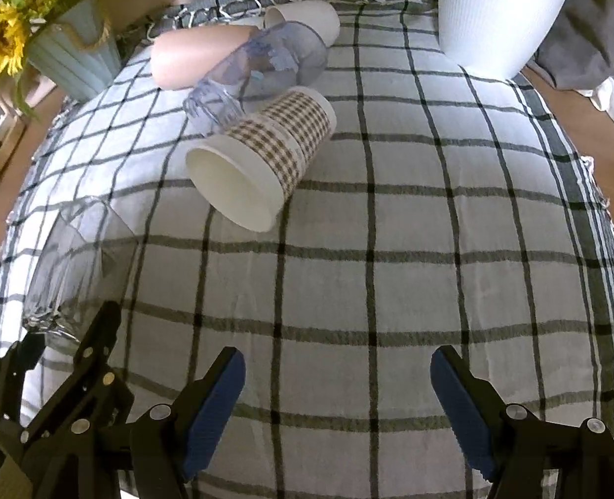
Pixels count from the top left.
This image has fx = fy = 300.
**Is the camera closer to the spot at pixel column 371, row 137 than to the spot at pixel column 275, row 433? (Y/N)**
N

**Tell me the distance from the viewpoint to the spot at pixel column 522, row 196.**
Approximately 19.6 centimeters

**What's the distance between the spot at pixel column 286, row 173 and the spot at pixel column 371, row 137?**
Approximately 9.9 centimeters

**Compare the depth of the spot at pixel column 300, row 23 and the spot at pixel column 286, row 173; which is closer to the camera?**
The spot at pixel column 286, row 173

